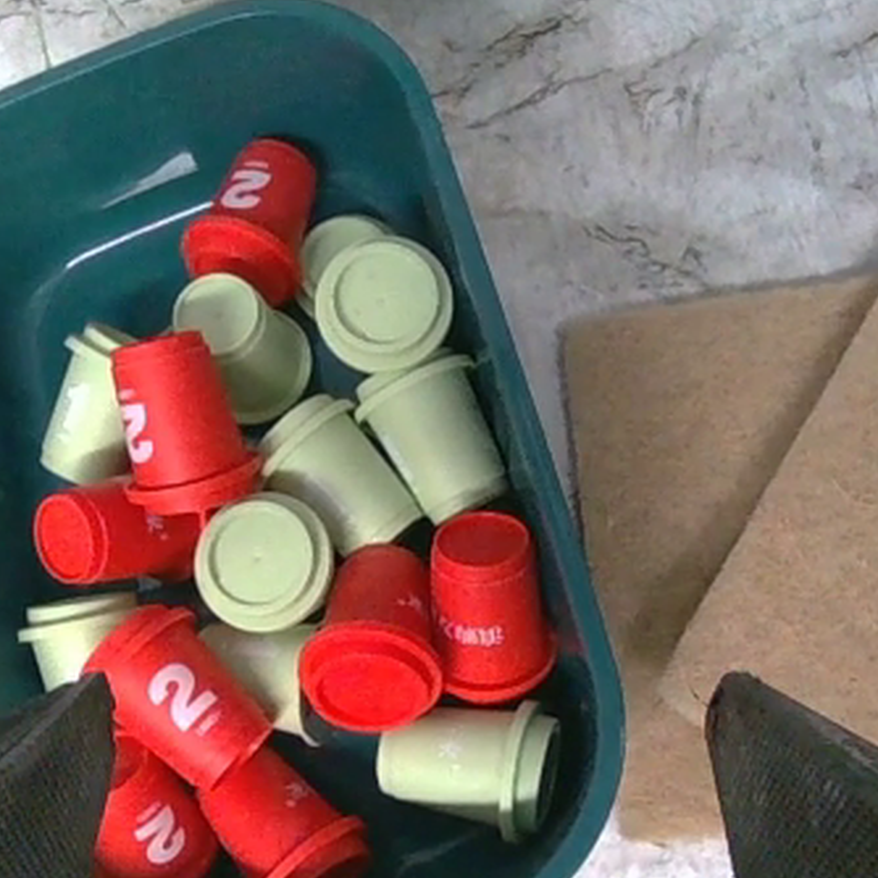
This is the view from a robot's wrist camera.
**Question:** Does the TCP fall short of the red coffee capsule at (371, 671) after 14 centimeters along its heading?
**Answer:** No.

**Question:** Lateral shift needed to align the end effector with the red coffee capsule at (371, 671)? Answer in a sentence.
**Answer:** It's 0.8 centimeters left.

**Question:** Are the gripper fingertips closer than 10 centimeters to the dark teal storage basket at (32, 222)?
**Answer:** No.

